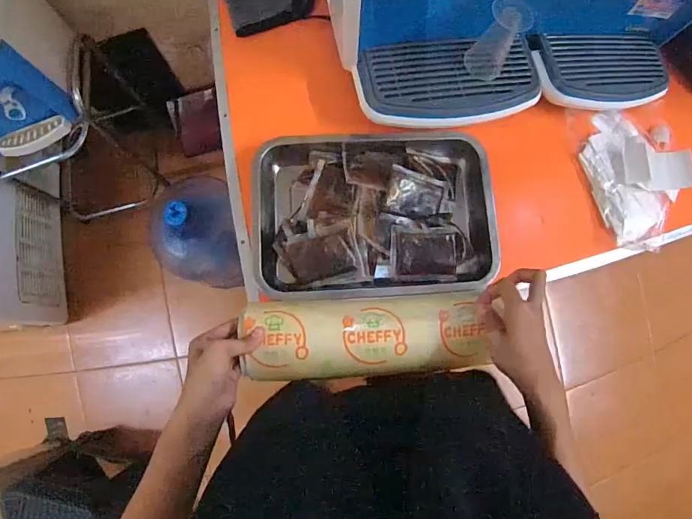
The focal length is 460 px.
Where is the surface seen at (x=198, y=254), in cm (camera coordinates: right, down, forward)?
(-35.4, -0.8, 107.5)

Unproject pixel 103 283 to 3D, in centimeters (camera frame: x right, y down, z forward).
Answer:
(-79.3, 9.4, 136.6)

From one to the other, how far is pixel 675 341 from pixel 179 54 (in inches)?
75.29

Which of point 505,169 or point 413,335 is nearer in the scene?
point 413,335

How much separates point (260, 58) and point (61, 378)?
1.33m

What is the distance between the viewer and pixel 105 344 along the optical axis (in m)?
1.37

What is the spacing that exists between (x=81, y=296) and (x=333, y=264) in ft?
3.77

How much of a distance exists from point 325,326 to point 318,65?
0.39 metres

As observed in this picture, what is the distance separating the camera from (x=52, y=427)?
126.9cm

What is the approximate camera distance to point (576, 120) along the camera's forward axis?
641 millimetres

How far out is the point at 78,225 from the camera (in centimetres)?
131.3

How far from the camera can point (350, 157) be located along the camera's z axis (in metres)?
0.60

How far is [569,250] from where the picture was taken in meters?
0.60

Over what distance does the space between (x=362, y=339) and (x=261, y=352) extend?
0.370 feet

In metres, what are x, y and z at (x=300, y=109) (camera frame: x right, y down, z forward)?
(-0.064, -0.213, 0.630)

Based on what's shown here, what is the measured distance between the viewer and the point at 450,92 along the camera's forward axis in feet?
1.87

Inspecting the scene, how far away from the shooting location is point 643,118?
665 millimetres

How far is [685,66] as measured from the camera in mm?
612

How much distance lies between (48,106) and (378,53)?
708 mm
